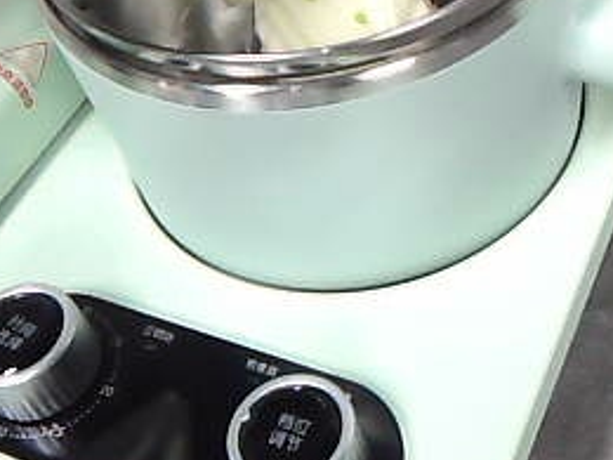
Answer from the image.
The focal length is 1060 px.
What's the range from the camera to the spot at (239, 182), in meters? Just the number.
0.282
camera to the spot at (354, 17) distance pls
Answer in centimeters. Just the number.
29.1
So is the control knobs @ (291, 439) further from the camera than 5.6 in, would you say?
yes
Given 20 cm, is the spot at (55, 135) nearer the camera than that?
no
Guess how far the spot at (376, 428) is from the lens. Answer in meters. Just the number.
0.284
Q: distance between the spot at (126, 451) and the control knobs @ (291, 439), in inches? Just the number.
6.4
